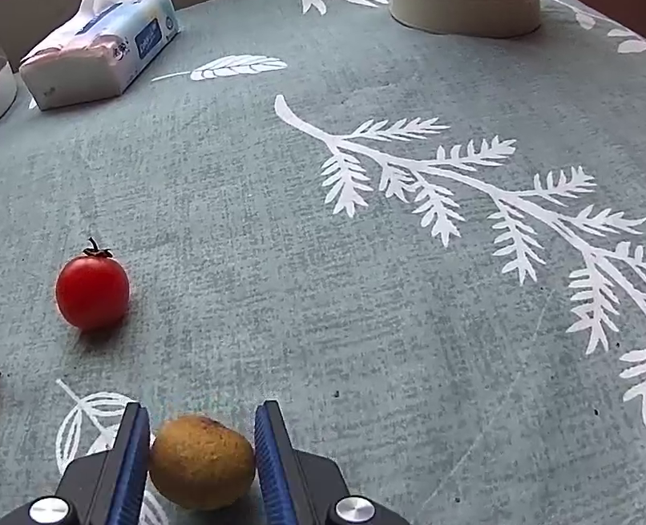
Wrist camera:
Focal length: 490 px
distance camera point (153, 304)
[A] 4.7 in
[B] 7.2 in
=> B
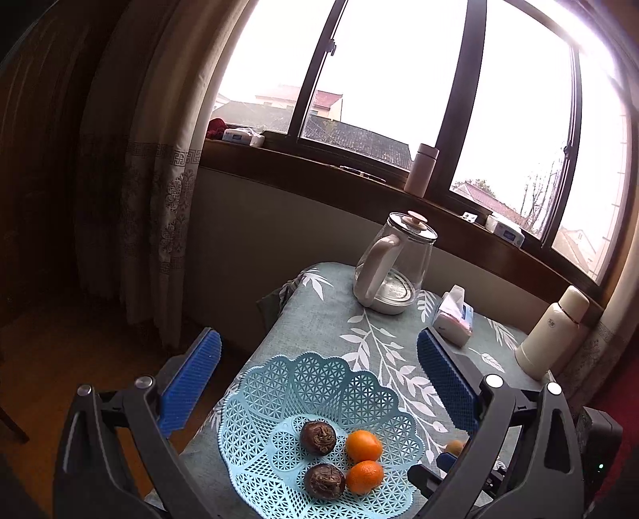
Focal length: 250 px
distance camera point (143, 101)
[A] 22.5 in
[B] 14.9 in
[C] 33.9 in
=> A
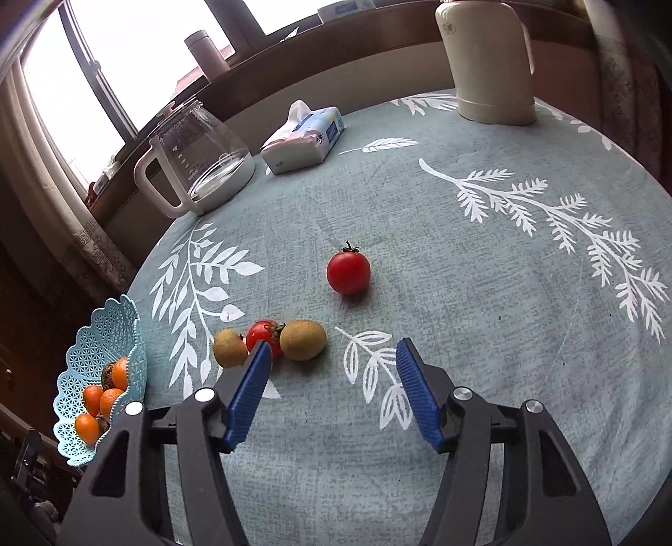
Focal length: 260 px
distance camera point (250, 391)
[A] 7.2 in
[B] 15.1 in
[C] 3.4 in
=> C
